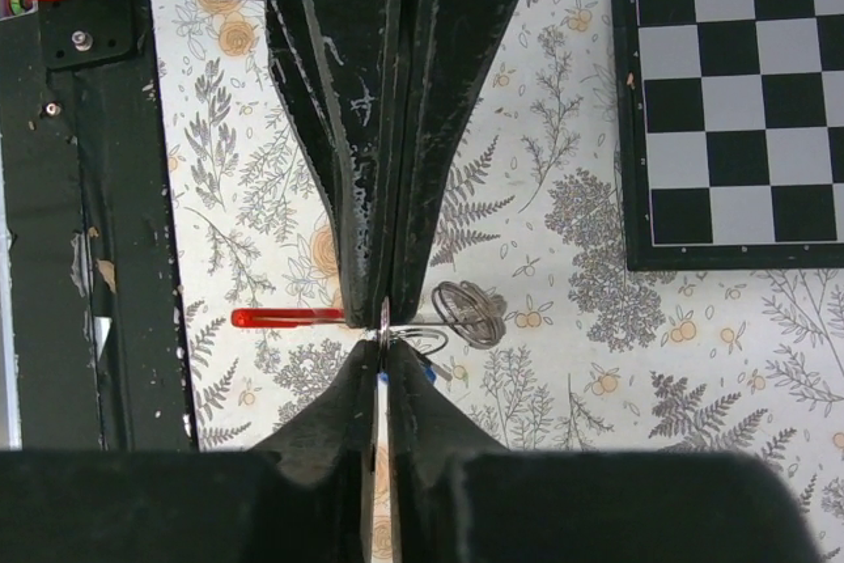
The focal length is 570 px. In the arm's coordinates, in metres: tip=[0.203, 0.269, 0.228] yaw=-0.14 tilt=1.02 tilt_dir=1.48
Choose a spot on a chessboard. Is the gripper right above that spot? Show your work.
Chessboard: at (775, 54)
Spot straight below the gripper: (418, 360)
Gap right in the image ≈ 0.227 m
Gap up in the image ≈ 0.187 m
Image right, in the arm's axes = (cos(yaw), sin(yaw)) = (cos(-0.14), sin(-0.14)) = (0.990, -0.140)
Image up, in the arm's axes = (-sin(yaw), cos(yaw)) = (0.140, 0.990)
Move = gap right · image right + gap up · image up = 0.227 · (0.990, -0.140) + 0.187 · (0.140, 0.990) = (0.251, 0.153) m
Target = tip + move = (0.203, 0.269) + (0.251, 0.153) = (0.454, 0.422) m
Length of the move = √(0.251² + 0.153²) = 0.294 m
Lined up (within 0.02 m)? 0.294 ≥ 0.02, so no
